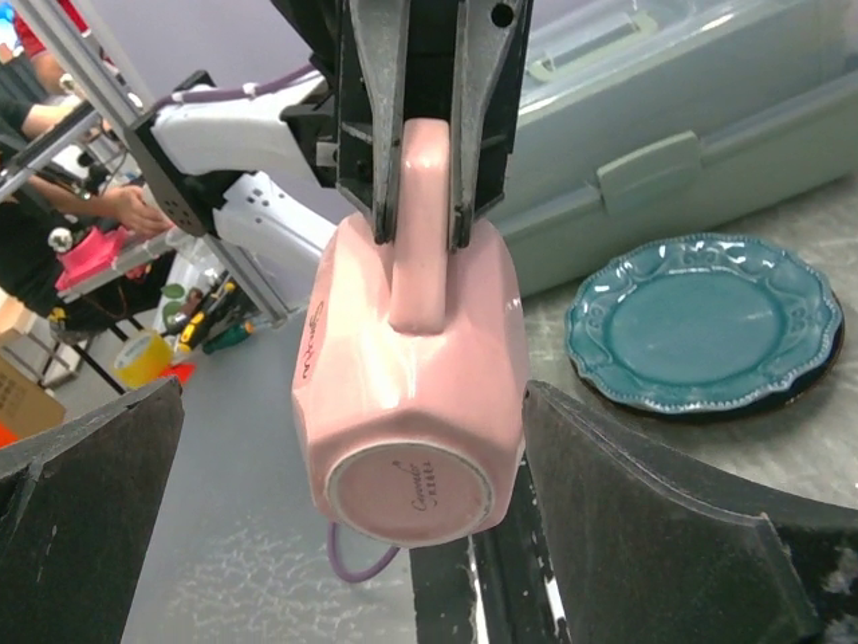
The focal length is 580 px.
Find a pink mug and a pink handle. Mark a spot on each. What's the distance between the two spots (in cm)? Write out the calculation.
Pink mug: at (413, 361), depth ≈ 15.8 cm
Pink handle: at (417, 301), depth ≈ 16.2 cm
Difference across the image ≈ 1.7 cm
Depth difference = 16.2 − 15.8 = 0.4 cm
Straight-line distance = √(difference across the image² + depth difference²) = √(1.7² + 0.4²) = 1.7 cm
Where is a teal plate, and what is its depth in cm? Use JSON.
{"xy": [705, 315], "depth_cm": 50.4}
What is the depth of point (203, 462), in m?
0.724
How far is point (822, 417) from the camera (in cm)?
43.2
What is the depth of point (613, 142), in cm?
53.5
